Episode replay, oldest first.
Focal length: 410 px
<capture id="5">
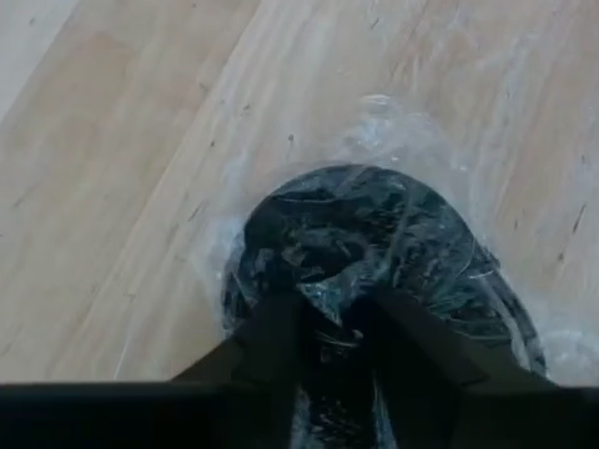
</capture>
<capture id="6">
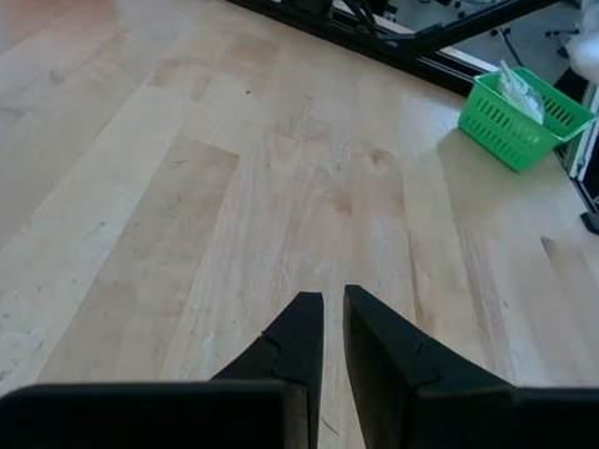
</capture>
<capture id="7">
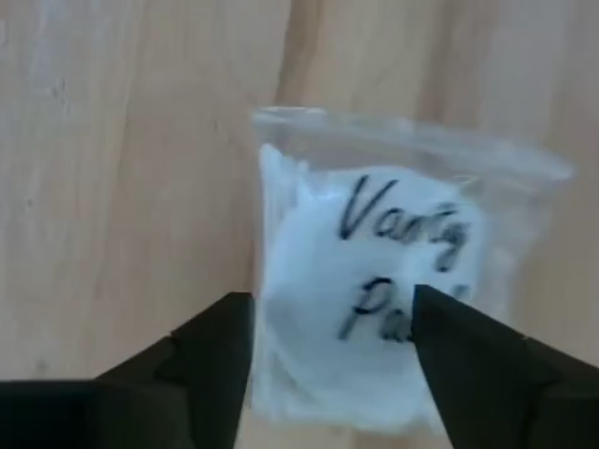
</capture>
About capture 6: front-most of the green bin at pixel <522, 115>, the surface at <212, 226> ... surface at <212, 226>
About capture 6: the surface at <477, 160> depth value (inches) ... 17.0
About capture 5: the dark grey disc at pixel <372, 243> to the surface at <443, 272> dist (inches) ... 0.7
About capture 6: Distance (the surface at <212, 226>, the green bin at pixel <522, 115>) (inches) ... 13.4
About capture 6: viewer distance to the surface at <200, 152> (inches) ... 11.7
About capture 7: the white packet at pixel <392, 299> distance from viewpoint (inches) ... 5.1
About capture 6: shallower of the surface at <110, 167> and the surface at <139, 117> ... surface at <110, 167>
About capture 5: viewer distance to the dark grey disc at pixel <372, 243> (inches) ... 3.9
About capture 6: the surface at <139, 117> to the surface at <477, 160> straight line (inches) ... 13.2
